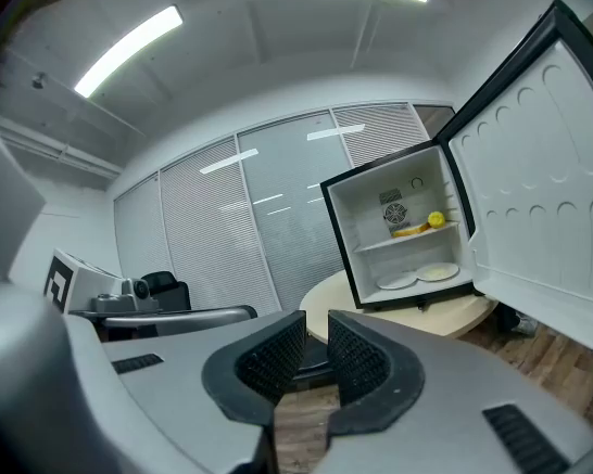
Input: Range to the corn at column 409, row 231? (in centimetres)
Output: Roughly 45.8 cm from the viewpoint.
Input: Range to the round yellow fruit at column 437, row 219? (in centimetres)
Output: Roughly 37.5 cm from the viewpoint.
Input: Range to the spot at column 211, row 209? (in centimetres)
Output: Roughly 162.9 cm from the viewpoint.
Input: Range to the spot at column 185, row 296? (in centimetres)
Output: Roughly 127.8 cm from the viewpoint.
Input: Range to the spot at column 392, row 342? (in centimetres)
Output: Roughly 6.1 cm from the viewpoint.
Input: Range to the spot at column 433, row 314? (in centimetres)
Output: Roughly 34.1 cm from the viewpoint.
